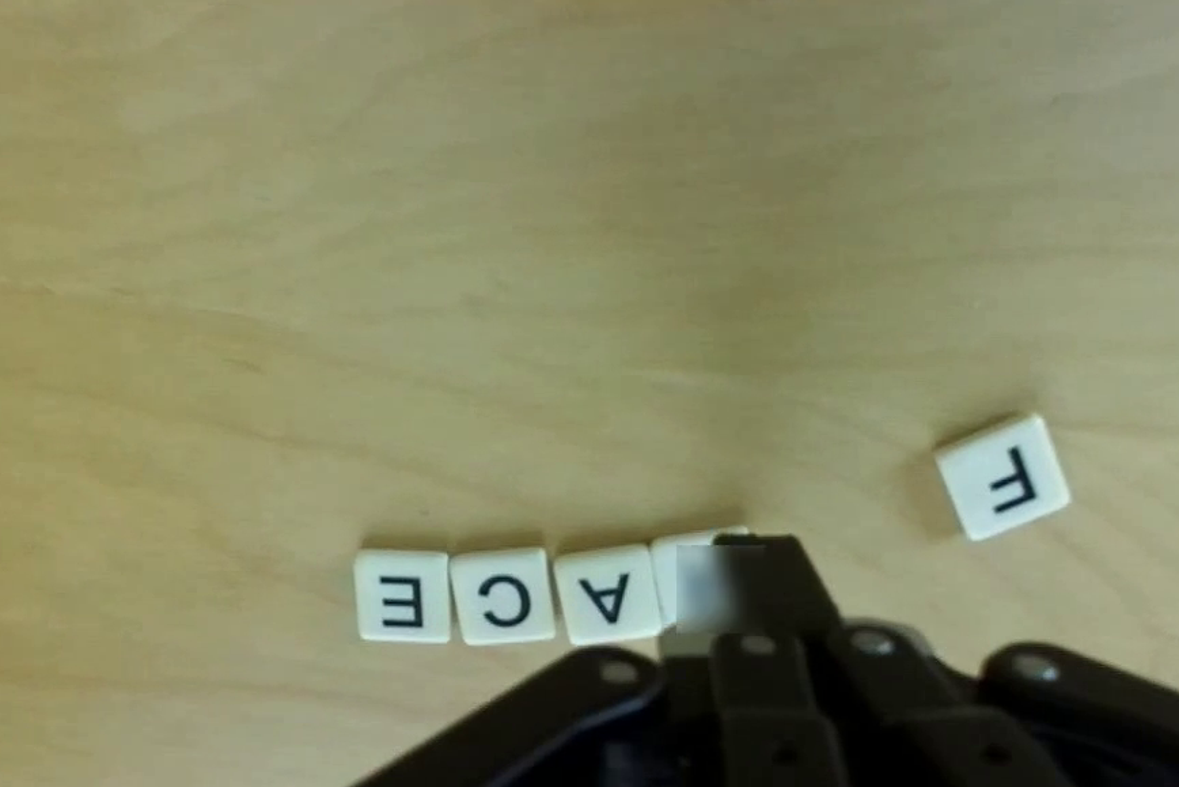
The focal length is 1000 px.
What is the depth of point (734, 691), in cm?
11.6
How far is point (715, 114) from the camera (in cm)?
16.2
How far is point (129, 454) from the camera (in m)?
0.193
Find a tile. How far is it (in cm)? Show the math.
Position in the image: (1003, 475)
Endpoints: (951, 498), (1056, 457)
Size in pixels = sqrt((1056 - 951)**2 + (498 - 457)**2) = 113 px
Actual size ~ 1.9 cm
Depth = focal length * actual size / size in pixels = 1000 * 1.9 / 113 = 16.8 cm
